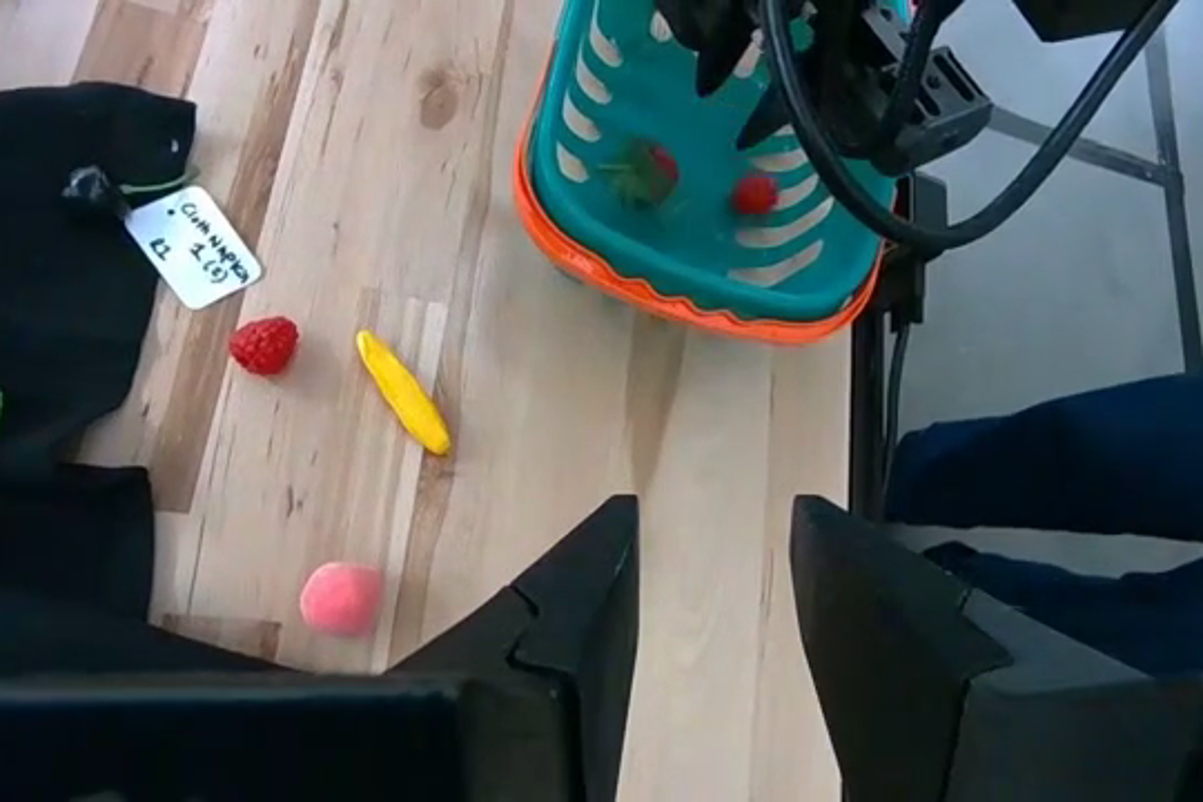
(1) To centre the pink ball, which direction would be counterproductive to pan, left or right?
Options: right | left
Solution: right
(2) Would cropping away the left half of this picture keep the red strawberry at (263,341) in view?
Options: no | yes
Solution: no
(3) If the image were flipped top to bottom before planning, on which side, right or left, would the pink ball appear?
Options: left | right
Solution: left
